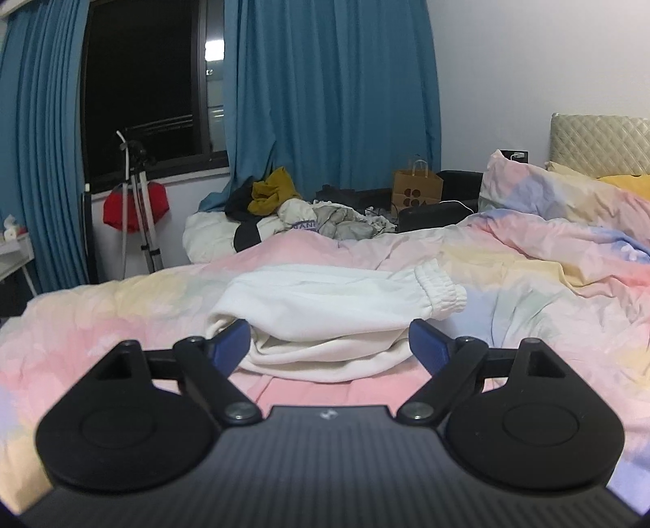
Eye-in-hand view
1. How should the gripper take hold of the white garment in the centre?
Pinch a fabric fold and lift gently.
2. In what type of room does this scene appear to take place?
A bedroom.
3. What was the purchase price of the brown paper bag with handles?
The photo does not reveal its price.
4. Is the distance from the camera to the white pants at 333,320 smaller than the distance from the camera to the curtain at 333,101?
yes
